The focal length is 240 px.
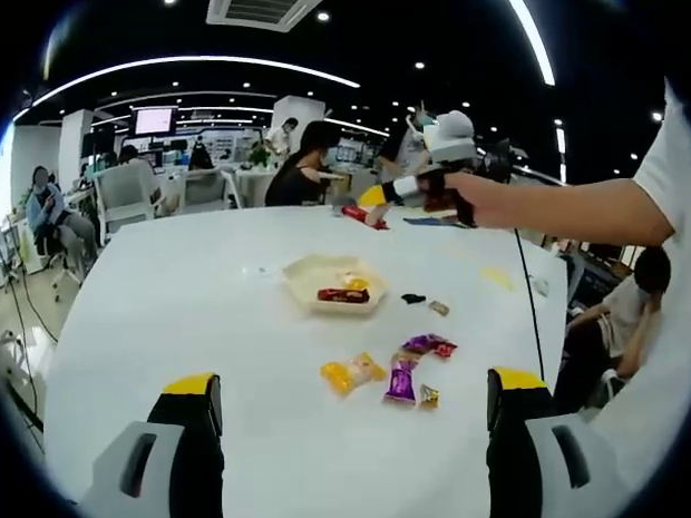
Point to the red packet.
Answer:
(354, 214)

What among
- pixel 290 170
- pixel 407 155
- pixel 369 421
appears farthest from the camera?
pixel 407 155

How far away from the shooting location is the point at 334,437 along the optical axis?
0.200 meters

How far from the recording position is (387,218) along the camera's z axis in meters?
1.140

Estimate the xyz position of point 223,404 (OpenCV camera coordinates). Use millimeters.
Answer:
(-142, 167, 208)

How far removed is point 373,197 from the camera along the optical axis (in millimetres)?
322

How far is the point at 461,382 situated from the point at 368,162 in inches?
222.42

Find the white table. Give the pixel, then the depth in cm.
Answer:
(154, 314), 30.4 cm

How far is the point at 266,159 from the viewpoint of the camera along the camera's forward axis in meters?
2.826

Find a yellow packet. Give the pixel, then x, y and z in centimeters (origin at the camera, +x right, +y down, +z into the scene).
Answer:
(354, 373), at (1.1, 14.4, 27.2)

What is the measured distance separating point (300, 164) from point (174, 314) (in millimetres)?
1000

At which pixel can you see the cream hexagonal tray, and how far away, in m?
(300,274), 0.496 m

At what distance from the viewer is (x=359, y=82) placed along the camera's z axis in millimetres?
3548

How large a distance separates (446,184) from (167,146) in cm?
700.7

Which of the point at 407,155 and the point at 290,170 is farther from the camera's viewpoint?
the point at 407,155

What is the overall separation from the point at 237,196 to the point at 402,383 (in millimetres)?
1085

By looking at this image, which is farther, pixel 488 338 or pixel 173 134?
pixel 173 134

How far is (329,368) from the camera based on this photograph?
0.927 feet

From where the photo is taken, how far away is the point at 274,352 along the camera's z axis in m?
0.303

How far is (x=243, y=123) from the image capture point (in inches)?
207.42

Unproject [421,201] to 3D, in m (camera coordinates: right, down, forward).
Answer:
(0.104, -0.080, 0.305)
